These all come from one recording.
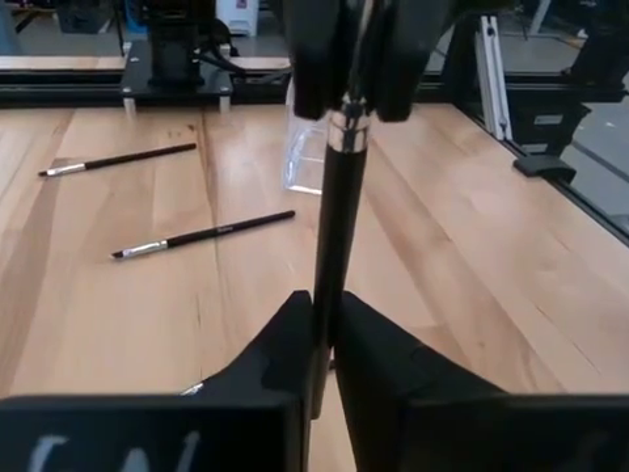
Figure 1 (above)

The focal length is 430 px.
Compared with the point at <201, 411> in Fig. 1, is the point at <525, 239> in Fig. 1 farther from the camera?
Yes.
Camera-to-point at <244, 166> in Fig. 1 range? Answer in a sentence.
I'd estimate 40.1 cm.
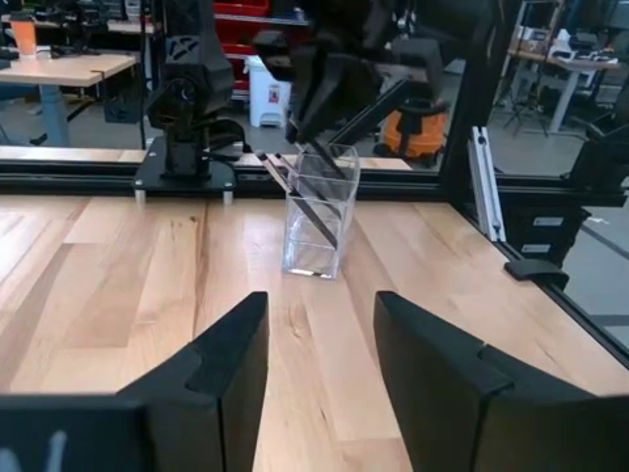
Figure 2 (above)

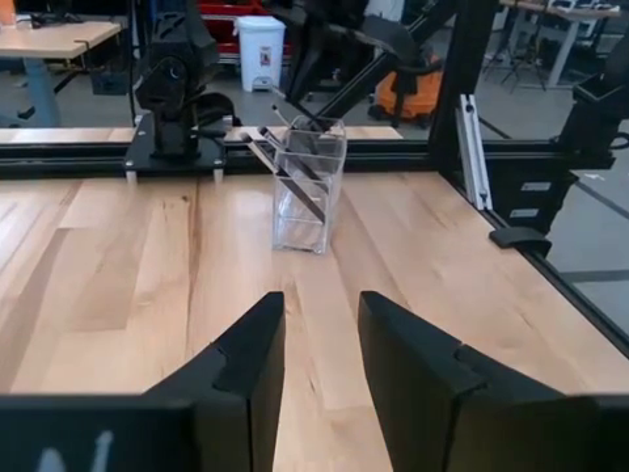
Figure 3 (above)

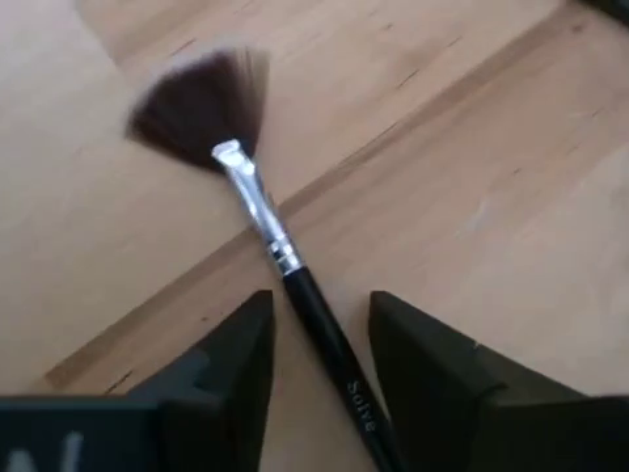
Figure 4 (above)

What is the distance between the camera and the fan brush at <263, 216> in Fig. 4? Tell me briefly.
9.9 cm or so.
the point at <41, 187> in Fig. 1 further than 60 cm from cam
No.
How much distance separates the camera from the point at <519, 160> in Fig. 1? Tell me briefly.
Roughly 46.0 cm from the viewpoint.
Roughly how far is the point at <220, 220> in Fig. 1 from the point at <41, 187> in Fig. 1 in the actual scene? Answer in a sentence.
The distance is about 15.6 cm.
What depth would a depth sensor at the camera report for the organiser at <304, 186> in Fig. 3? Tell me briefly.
41.4 cm, roughly.
